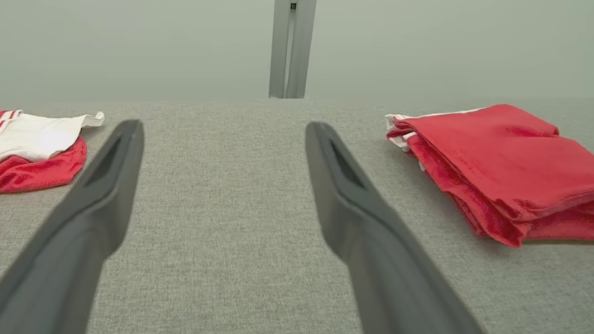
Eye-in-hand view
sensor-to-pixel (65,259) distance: 63 millimetres
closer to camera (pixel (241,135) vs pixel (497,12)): pixel (241,135)
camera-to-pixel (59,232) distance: 66 millimetres
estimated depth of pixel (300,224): 325 millimetres
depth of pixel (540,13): 899 millimetres
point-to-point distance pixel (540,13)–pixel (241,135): 778 millimetres
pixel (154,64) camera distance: 773 millimetres
